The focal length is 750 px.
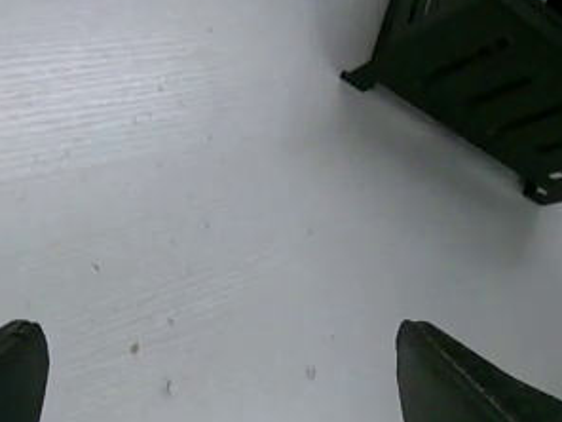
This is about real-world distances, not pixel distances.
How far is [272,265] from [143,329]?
0.283 feet

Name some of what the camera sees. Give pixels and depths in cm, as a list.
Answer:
- box (547,54): 39.3 cm

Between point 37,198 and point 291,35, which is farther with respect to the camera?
point 291,35

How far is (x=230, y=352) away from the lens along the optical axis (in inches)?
16.03

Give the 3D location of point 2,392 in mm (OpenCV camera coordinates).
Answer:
(-46, 30, 120)

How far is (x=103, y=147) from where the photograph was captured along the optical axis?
1.284ft

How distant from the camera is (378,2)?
50.2 cm

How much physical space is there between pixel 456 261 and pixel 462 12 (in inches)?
6.99

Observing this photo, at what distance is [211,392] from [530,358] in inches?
9.60

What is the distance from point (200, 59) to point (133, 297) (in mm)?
142

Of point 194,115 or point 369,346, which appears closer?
point 194,115

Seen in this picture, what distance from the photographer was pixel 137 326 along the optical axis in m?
0.384

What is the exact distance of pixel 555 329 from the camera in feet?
1.757

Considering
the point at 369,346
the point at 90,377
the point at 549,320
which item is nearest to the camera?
the point at 90,377

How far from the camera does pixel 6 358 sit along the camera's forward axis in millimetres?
122

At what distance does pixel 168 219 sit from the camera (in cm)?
40.2

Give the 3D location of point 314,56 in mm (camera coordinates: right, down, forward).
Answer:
(20, -95, 469)

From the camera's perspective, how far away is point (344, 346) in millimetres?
445
